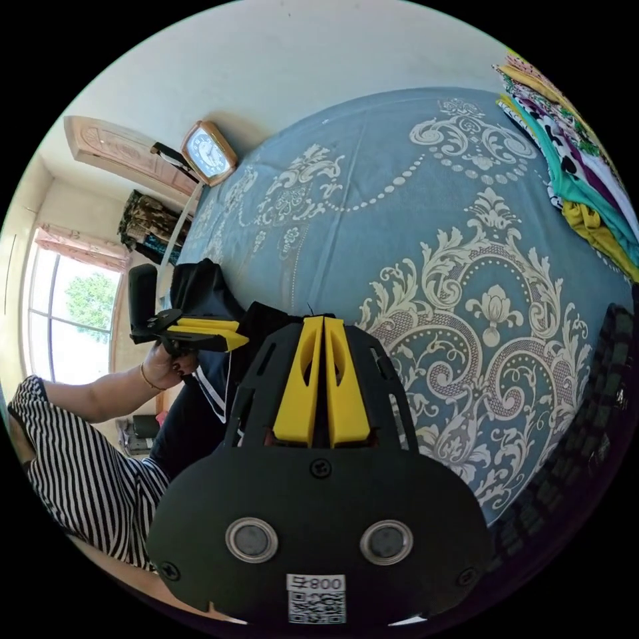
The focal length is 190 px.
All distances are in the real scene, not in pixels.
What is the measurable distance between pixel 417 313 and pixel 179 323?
1.019 feet

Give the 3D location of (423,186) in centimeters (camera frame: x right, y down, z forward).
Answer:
(15.1, -20.1, 20.2)

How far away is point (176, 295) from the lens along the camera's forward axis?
612 mm

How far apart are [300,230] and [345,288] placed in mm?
169

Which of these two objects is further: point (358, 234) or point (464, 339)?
point (358, 234)

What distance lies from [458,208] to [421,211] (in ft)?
0.166

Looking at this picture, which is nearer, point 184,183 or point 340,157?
point 340,157

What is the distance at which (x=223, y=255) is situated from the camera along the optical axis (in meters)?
0.523

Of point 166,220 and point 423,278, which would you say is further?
point 166,220

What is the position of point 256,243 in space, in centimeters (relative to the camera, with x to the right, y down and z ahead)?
(-15.1, -19.8, 41.5)

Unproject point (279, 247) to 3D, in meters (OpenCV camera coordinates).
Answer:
(-0.079, -0.159, 0.356)

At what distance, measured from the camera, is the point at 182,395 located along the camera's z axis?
0.462m

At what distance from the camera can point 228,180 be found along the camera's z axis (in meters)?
0.736

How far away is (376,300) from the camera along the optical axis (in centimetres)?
22.2

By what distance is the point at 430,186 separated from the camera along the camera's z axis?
19.5cm

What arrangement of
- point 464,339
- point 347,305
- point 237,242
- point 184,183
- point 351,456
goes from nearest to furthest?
point 351,456 → point 464,339 → point 347,305 → point 237,242 → point 184,183

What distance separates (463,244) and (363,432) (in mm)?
227

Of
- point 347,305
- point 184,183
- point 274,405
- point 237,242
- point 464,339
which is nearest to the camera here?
point 274,405

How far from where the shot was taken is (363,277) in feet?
0.783

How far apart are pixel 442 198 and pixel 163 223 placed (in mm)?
2664

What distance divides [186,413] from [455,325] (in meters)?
0.655

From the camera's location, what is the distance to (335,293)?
0.851 feet

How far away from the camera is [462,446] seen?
0.436ft
